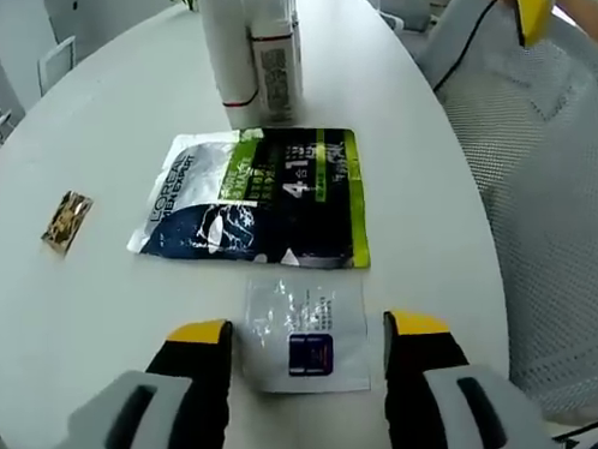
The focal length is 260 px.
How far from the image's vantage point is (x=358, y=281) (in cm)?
13.5

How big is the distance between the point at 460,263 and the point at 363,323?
0.073 m

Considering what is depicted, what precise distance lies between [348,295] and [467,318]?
0.244ft

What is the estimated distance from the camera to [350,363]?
0.371ft

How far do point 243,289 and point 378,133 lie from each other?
0.160 meters

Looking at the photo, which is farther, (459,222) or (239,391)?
(459,222)

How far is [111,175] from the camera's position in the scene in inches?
7.52

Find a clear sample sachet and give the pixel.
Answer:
(308, 335)

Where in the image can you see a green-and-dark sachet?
[258,198]

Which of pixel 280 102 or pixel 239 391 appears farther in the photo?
pixel 280 102

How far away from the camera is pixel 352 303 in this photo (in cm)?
12.9

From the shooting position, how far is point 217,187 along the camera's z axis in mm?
170

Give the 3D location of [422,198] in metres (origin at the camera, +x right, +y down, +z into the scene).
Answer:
(0.085, -0.016, 0.160)

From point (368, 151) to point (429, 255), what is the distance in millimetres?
92

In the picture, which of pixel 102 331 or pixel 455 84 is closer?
pixel 102 331

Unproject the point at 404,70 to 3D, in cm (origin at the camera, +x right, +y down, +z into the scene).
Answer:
(13.7, -19.5, 26.2)

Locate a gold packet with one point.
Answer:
[66,221]

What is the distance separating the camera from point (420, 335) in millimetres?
81

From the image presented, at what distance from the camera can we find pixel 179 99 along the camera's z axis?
0.249 meters

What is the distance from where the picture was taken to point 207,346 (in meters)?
0.083
